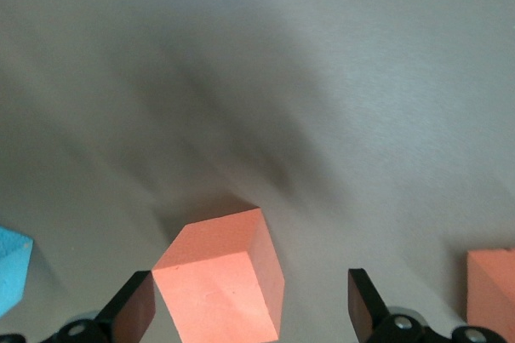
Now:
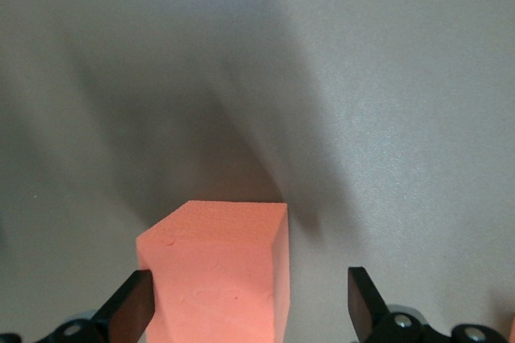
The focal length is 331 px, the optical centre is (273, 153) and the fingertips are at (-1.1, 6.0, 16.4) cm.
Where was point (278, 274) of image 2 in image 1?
[262, 265]
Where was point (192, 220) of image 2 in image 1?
[190, 243]
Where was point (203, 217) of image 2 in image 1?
[197, 238]
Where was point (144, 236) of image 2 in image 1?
[156, 267]
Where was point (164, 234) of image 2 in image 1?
[170, 261]
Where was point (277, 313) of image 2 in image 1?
[267, 294]
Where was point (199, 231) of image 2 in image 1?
[195, 252]
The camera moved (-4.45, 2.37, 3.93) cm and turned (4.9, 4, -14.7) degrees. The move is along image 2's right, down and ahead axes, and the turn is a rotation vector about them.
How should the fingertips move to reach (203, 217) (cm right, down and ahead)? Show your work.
In image 1: (197, 238)
Lens distortion: small
Corrected for the turn = (197, 238) rotated by (-4.9, -4, 14.7) degrees = (146, 244)
Disparity in x = 146 − 203 = -57 px
Pixels from centre = 146 − 273 = -127 px
Depth = (focal length × move right − pixels from centre × move ahead) ÷ disparity = (331 × (-4.45) − (-127) × 3.93) ÷ (-57) = (-1472.95 − (-499.11)) ÷ (-57) = -973.84 ÷ (-57) = 17.1 cm
Right of the camera = (x − centre x) × depth ÷ focal length = (203 − 273) × 17.1 ÷ 331 = -3.6 cm
Down from the camera = (y − centre y) × depth ÷ focal length = (217 − 153) × 17.1 ÷ 331 = 3.3 cm
Offset = (right, down, depth) − fingertips = (-3.6, 3.3, 17.1) − (-1.1, 6.0, 16.4) = (-2.5, -2.7, 0.7) cm
If I closed now, would that point be between the fingertips? no
